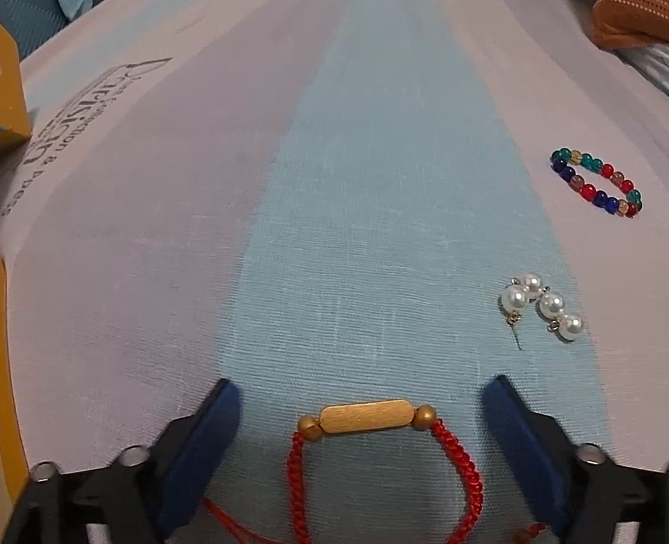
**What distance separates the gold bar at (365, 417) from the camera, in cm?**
It's 10 centimetres away.

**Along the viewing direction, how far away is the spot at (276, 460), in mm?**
The depth is 99 millimetres.

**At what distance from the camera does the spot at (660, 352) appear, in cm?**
Estimated at 12 centimetres.

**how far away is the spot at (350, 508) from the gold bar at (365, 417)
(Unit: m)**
approx 0.03 metres

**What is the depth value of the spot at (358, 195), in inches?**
Around 7 inches.

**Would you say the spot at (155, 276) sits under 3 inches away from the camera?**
no

